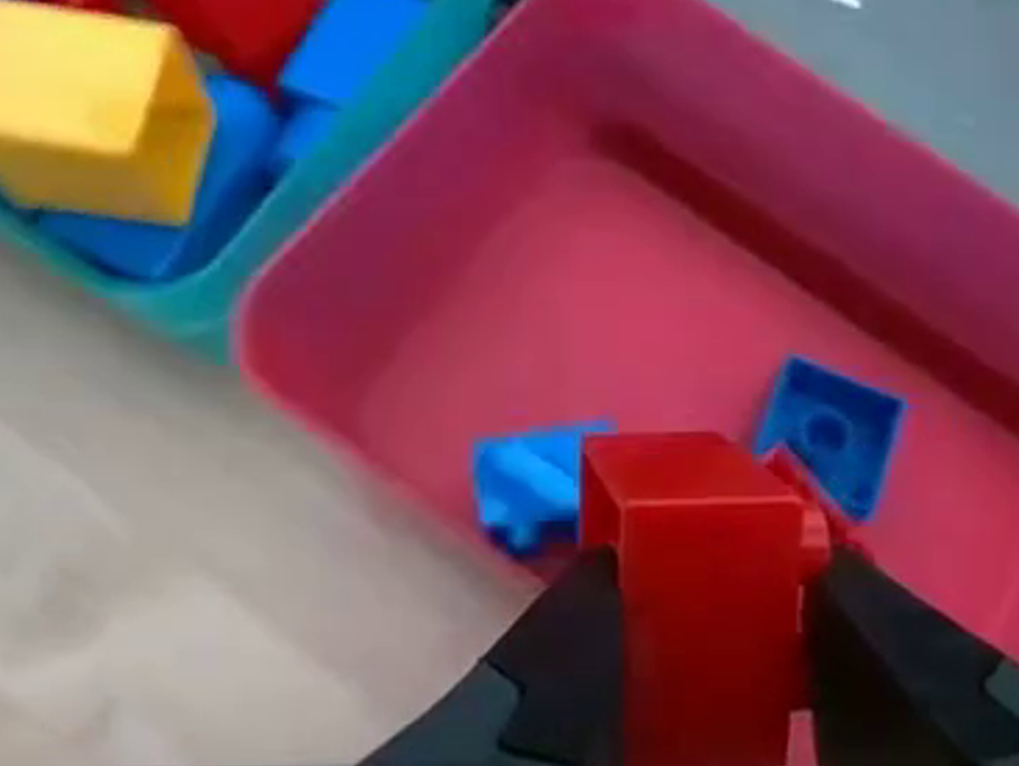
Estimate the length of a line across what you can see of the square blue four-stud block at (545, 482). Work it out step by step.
Physical size: about 2.4 cm
Edge pixels: (538, 429), (553, 537)
Apparent size = sqrt((553 - 538)^2 + (537 - 429)^2) = 109 px
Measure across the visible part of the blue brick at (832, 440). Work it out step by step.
Physical size: about 3.1 cm
Edge pixels: (767, 413), (885, 462)
Apparent size = sqrt((885 - 767)^2 + (462 - 413)^2) = 128 px
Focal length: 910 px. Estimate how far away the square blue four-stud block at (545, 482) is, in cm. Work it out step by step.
Distance from the camera = focal length * physical size / apparent size = 910 * 2.4 / 109 = 20.0 cm
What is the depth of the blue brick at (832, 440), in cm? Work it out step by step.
Distance from the camera = focal length * physical size / apparent size = 910 * 3.1 / 128 = 22.0 cm
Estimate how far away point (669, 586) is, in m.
0.089
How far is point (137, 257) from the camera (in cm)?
20.1
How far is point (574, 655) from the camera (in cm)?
7.6
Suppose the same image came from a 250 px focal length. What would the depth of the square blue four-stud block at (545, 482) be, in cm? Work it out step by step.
Distance from the camera = focal length * physical size / apparent size = 250 * 2.4 / 109 = 5.5 cm
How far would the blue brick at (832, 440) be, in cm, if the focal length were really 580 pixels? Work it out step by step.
Distance from the camera = focal length * physical size / apparent size = 580 * 3.1 / 128 = 14.0 cm
